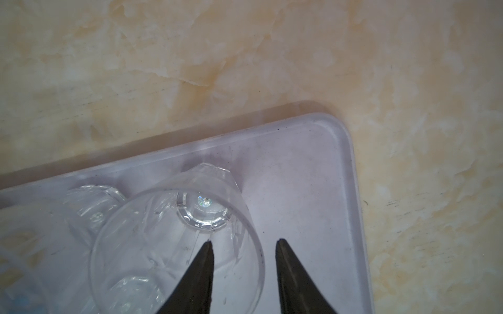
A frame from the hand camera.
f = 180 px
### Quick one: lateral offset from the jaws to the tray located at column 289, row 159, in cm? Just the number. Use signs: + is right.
+4.5

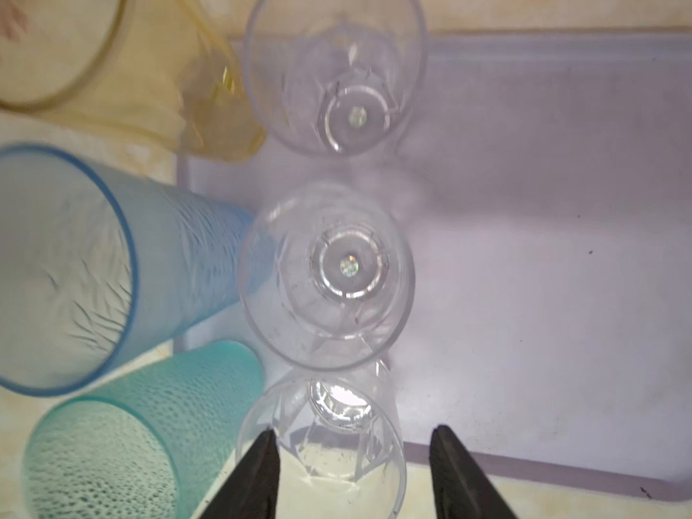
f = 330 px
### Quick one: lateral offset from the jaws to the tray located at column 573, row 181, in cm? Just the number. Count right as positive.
+14.5

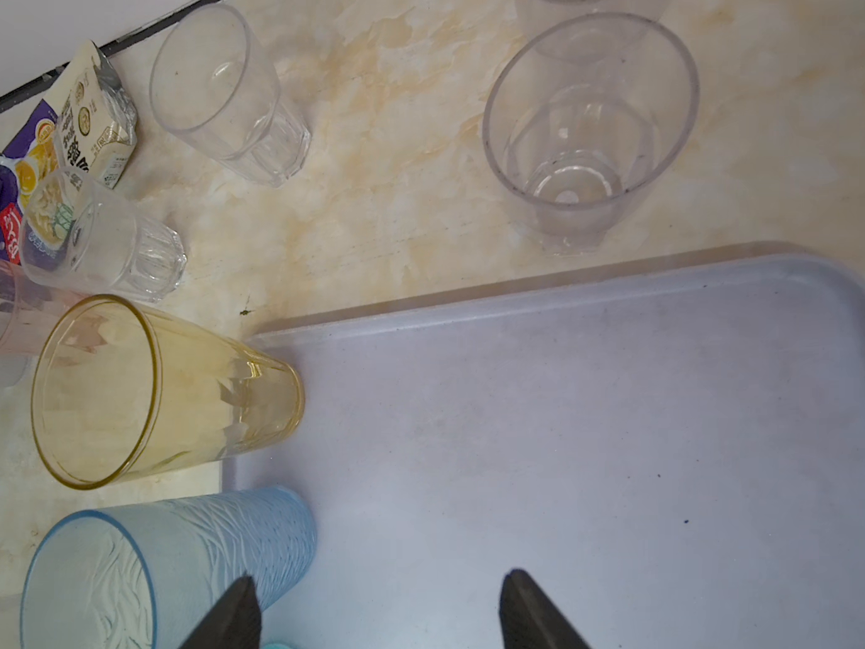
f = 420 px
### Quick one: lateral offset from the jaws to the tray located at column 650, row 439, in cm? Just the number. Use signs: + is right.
+14.9

